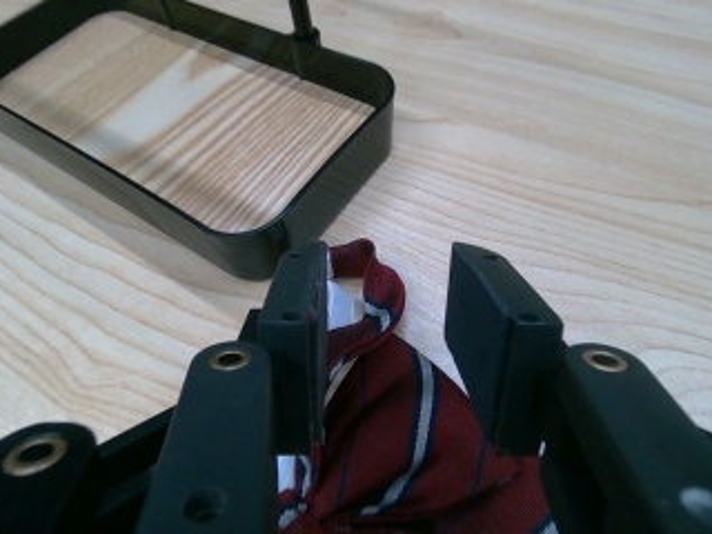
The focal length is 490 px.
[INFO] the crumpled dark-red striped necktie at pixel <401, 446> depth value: 12.9 centimeters
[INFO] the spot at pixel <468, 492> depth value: 12.6 centimeters
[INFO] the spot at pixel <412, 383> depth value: 14.1 centimeters
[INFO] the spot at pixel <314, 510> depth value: 12.2 centimeters
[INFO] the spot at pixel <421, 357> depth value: 15.1 centimeters
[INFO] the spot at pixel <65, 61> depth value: 24.9 centimeters
